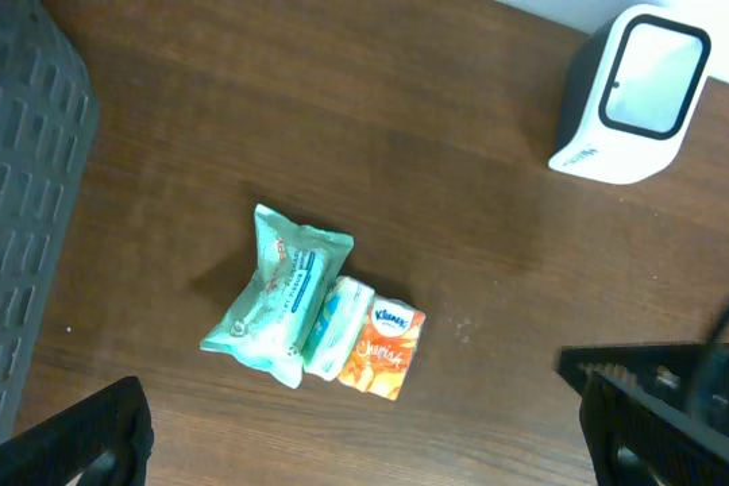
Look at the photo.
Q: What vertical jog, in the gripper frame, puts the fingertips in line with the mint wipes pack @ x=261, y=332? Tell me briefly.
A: Move the gripper 12.7cm down.
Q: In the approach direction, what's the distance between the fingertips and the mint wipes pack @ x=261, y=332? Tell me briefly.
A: That'd be 18.8cm.
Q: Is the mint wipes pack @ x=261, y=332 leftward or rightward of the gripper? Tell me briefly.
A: Left, judging by the image.
